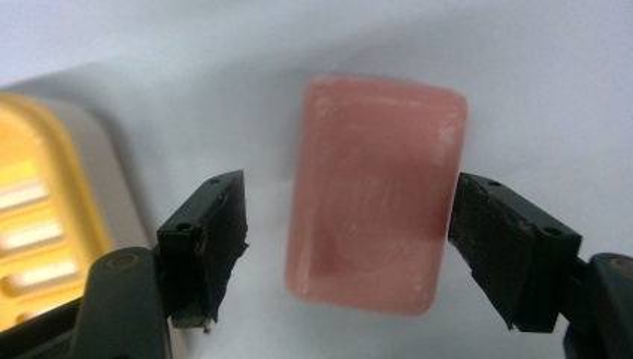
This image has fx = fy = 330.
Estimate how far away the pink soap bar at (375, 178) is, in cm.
10.8
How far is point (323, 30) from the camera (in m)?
0.12
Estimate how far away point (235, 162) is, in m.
0.13
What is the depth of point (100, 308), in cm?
5.2
